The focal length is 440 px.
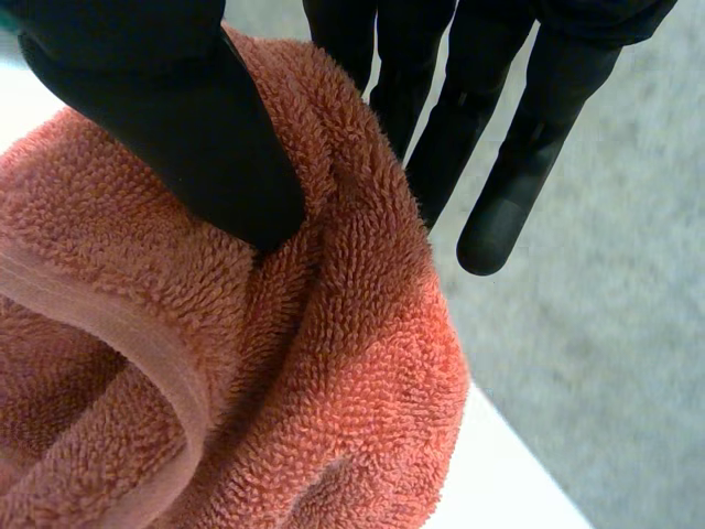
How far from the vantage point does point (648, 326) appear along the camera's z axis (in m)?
0.58

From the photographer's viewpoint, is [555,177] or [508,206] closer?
[508,206]

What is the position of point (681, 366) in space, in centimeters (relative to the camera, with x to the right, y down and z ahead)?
(44.1, 14.0, 56.9)

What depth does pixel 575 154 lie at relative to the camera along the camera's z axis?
0.60 m

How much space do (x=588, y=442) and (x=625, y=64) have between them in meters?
0.53

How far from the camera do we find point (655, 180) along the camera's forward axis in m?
0.56

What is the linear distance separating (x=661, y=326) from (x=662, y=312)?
0.02m

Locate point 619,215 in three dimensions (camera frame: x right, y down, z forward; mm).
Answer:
(369, -62, 586)

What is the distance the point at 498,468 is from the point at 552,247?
31.2cm

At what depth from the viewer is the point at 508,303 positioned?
2.160 feet

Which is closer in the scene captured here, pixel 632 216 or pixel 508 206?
pixel 508 206

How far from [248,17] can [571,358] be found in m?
0.82

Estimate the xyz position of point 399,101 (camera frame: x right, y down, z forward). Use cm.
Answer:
(1.6, -5.1, 13.9)

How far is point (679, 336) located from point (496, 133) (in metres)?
0.37

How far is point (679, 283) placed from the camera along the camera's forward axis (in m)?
0.56

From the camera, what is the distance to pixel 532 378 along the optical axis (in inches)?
25.67

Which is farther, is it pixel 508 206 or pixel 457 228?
pixel 457 228

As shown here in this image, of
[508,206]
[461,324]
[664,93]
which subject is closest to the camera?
[508,206]

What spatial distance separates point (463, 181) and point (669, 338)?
1.156ft

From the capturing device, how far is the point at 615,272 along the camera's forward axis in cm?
59.3

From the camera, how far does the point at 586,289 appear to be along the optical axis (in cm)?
61.1

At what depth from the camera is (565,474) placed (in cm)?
64.2

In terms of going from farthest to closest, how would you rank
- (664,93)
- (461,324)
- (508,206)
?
(461,324) > (664,93) > (508,206)
